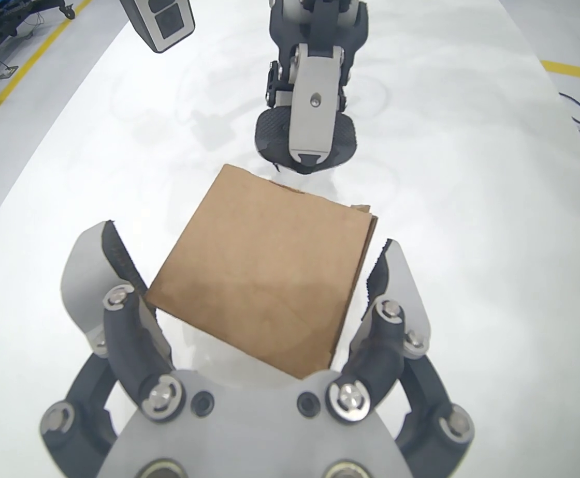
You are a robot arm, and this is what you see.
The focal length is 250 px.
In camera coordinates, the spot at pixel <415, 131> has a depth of 25.4 centimeters.
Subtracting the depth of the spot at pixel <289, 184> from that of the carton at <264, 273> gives -11.6 centimeters.
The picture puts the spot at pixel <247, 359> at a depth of 16.3 centimeters.
